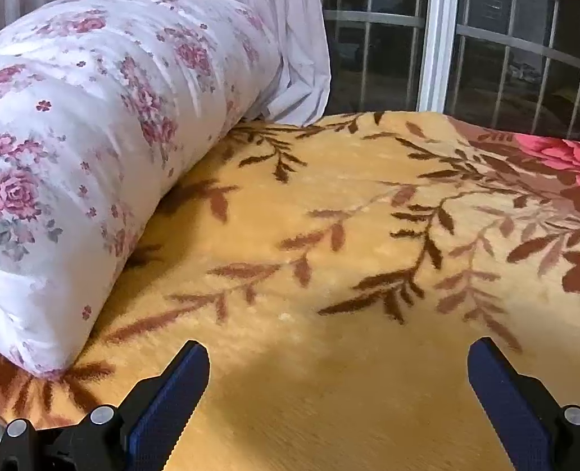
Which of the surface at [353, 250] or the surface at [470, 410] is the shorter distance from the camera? surface at [470, 410]
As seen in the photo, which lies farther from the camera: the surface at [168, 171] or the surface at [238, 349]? surface at [168, 171]
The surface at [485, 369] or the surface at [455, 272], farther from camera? surface at [455, 272]
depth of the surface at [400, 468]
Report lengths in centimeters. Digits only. 14.7
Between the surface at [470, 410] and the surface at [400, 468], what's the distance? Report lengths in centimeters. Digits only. 5.9
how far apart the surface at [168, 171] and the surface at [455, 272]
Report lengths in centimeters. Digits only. 29.9
